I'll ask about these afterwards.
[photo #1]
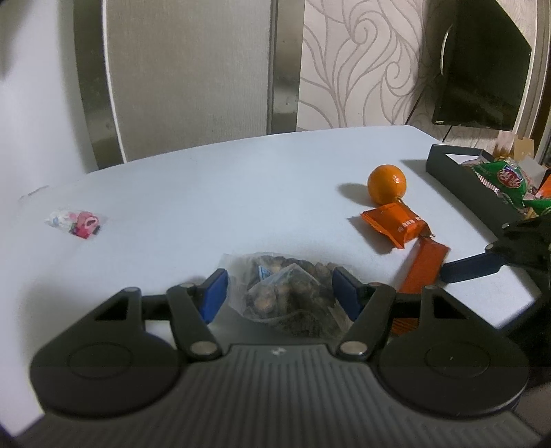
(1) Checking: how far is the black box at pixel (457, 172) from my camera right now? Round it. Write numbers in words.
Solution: Twenty-nine centimetres
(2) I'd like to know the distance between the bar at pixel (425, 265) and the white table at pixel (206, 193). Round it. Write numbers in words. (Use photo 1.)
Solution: Twenty-three centimetres
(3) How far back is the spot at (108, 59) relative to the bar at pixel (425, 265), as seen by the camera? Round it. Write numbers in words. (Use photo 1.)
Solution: Nine centimetres
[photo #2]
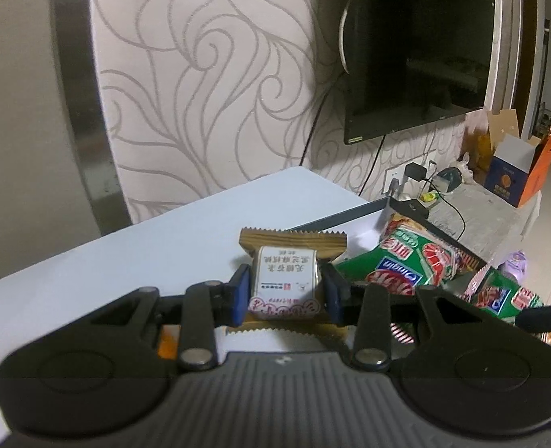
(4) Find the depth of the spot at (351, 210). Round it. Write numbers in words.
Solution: Thirty-three centimetres
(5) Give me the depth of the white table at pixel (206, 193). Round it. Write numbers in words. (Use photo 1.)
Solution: Twenty-seven centimetres
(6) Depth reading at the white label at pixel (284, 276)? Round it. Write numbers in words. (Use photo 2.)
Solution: Fourteen centimetres
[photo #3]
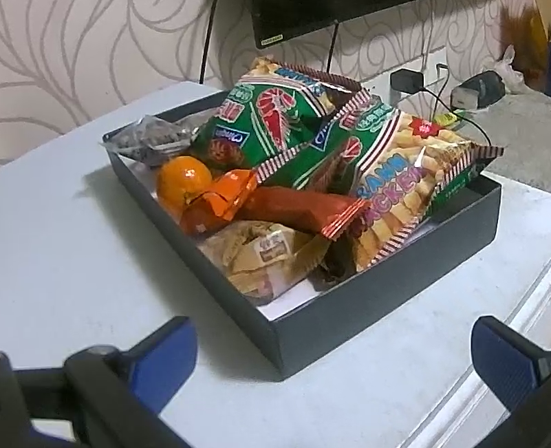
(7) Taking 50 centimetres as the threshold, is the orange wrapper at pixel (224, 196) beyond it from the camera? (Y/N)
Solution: N
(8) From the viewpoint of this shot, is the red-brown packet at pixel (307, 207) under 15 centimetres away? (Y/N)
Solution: N
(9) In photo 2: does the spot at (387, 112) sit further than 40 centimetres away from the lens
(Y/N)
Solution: Y
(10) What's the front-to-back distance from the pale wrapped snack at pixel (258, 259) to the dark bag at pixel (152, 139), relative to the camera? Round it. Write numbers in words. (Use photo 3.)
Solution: Ten centimetres
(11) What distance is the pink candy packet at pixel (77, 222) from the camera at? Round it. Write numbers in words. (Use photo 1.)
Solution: Twenty-one centimetres
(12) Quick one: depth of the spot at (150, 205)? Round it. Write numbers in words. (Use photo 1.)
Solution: Twenty-five centimetres
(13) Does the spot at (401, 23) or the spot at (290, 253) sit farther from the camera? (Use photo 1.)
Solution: The spot at (401, 23)
